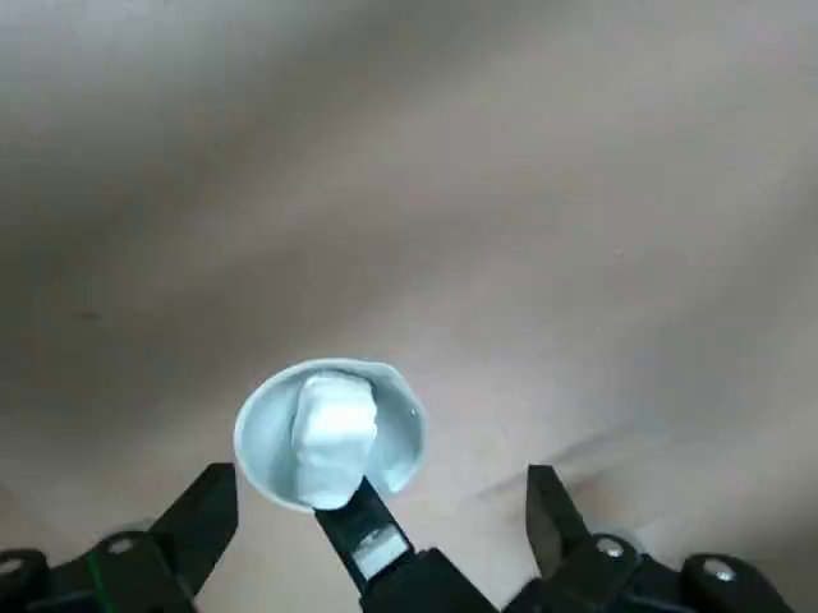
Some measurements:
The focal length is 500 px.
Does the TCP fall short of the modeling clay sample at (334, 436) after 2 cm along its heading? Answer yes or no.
yes
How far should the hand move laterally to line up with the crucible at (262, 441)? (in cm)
Something like 5 cm left.
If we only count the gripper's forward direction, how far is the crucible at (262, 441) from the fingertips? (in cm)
Close to 5 cm.
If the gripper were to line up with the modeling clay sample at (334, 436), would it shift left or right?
Left for the modeling clay sample at (334, 436).
